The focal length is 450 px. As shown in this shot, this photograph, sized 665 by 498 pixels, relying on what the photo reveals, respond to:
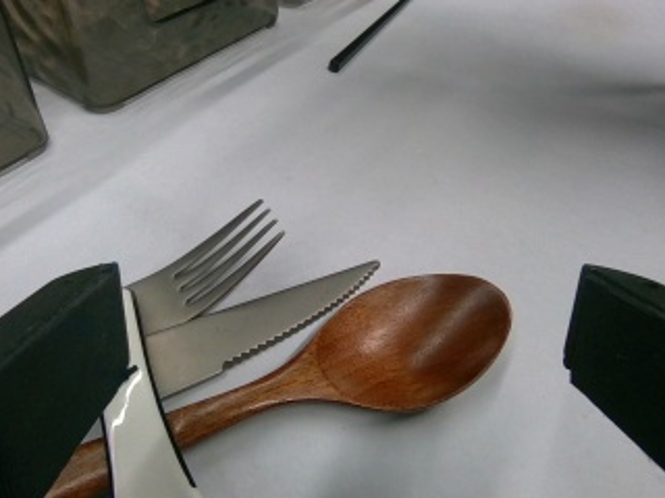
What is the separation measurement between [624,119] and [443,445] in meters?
0.255

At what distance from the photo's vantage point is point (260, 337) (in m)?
0.143

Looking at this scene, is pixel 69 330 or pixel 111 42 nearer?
pixel 69 330

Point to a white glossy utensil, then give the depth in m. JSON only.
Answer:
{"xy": [138, 422], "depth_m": 0.107}

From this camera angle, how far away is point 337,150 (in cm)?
21.7

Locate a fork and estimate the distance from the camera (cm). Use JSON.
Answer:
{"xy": [213, 266], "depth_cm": 15.9}

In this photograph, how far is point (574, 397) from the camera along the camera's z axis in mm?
152

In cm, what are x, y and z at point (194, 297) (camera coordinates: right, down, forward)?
(-4.7, 1.6, 14.9)

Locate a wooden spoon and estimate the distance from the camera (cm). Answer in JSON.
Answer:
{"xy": [406, 337], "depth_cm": 14.5}

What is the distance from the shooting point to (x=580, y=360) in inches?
3.37

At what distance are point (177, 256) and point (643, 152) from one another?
262 mm

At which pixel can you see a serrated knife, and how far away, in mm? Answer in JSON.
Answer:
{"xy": [267, 328], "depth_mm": 145}

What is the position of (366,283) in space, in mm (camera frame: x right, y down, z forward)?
(12, 13, 167)

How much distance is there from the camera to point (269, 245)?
6.67 inches

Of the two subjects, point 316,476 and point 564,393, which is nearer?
point 316,476

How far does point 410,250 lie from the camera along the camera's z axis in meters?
0.182

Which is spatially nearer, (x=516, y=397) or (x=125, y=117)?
(x=516, y=397)

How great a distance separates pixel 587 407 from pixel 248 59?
9.26 inches

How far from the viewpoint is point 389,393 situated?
131 millimetres

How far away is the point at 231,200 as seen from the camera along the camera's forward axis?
0.183 meters

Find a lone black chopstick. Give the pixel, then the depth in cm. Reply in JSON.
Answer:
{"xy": [368, 36], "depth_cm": 30.0}

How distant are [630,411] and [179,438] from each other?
0.319 feet
